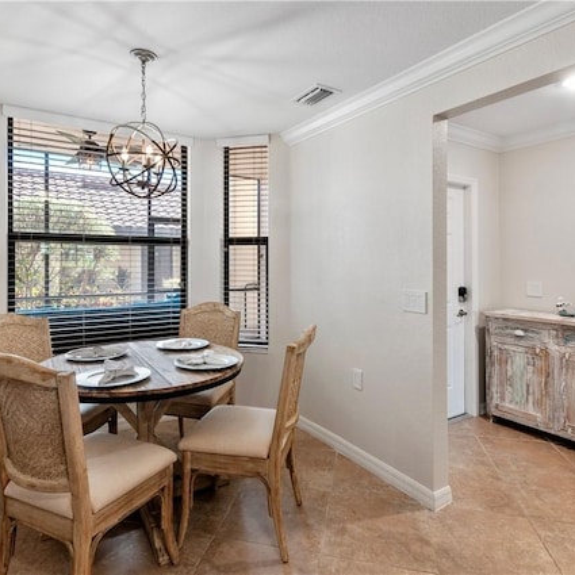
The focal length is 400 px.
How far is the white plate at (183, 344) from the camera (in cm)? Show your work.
Edge pixels: (155, 344), (210, 344)
Actual span ≈ 36.9 cm
Span in pixels = 210 - 155 = 55 px
Depth = focal length * actual span / span in pixels = 400 * 36.9 / 55 = 268.4 cm
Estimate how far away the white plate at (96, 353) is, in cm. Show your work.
Edge pixels: (64, 357), (127, 350)
Actual span ≈ 38.3 cm
Span in pixels = sqrt((127 - 64)^2 + (357 - 350)^2) = 63 px
Depth = focal length * actual span / span in pixels = 400 * 38.3 / 63 = 243.2 cm
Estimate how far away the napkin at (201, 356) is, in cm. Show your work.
Edge pixels: (181, 360), (224, 357)
Actual span ≈ 24.4 cm
Span in pixels = sqrt((224 - 181)^2 + (360 - 357)^2) = 43 px
Depth = focal length * actual span / span in pixels = 400 * 24.4 / 43 = 227.0 cm
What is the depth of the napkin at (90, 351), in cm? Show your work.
Edge pixels: (76, 353), (104, 349)
Actual span ≈ 17.5 cm
Span in pixels = sqrt((104 - 76)^2 + (353 - 349)^2) = 28 px
Depth = focal length * actual span / span in pixels = 400 * 17.5 / 28 = 250.0 cm
